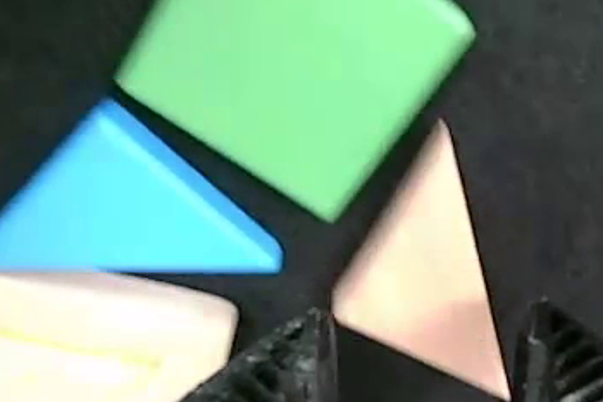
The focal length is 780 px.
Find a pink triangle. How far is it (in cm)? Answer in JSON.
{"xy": [422, 283], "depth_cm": 14.3}
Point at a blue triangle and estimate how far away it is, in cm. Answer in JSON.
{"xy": [121, 202], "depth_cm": 12.6}
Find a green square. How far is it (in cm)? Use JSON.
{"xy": [295, 30], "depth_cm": 11.5}
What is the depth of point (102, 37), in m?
0.123
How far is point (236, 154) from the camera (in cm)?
12.2
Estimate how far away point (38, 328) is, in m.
0.138
